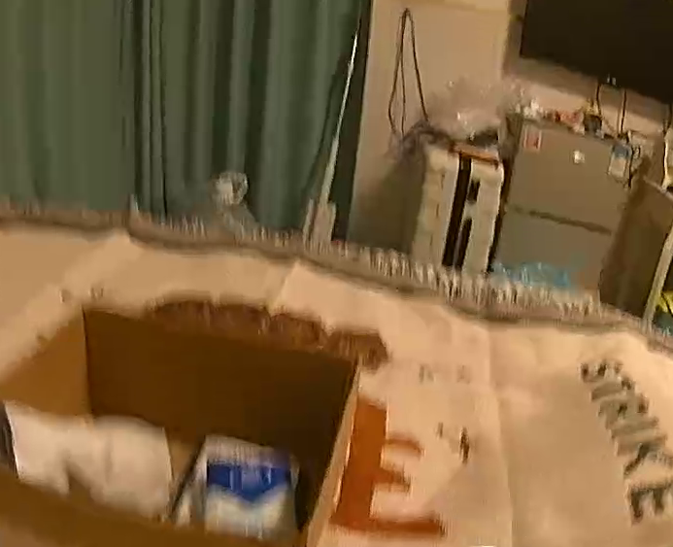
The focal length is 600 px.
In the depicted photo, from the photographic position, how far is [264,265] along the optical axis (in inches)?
28.80

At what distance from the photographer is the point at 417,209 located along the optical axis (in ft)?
6.399

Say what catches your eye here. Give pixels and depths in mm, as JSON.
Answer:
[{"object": "small fridge", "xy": [568, 195], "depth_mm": 1874}, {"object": "wall TV", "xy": [612, 24], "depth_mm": 1908}, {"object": "white rolled cloth", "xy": [100, 461], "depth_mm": 327}]

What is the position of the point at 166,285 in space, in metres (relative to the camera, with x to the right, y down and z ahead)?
(-0.195, 0.011, 0.673)

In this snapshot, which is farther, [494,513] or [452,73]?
[452,73]

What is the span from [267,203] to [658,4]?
1772 millimetres

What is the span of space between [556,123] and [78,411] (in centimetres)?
178.9

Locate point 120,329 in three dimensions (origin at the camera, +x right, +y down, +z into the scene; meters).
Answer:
(-0.164, 0.041, 0.435)

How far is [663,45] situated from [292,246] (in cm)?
191.2

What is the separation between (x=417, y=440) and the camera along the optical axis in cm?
50.1

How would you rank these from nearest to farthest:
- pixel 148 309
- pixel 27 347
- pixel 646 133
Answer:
pixel 27 347 → pixel 148 309 → pixel 646 133

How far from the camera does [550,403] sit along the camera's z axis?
20.80 inches

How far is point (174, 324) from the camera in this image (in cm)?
43.0

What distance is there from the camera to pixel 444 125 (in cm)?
193.2

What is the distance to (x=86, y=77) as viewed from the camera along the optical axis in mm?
1906

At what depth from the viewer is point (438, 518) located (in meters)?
0.418

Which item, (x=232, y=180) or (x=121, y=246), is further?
(x=232, y=180)

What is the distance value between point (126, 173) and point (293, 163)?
0.676 metres
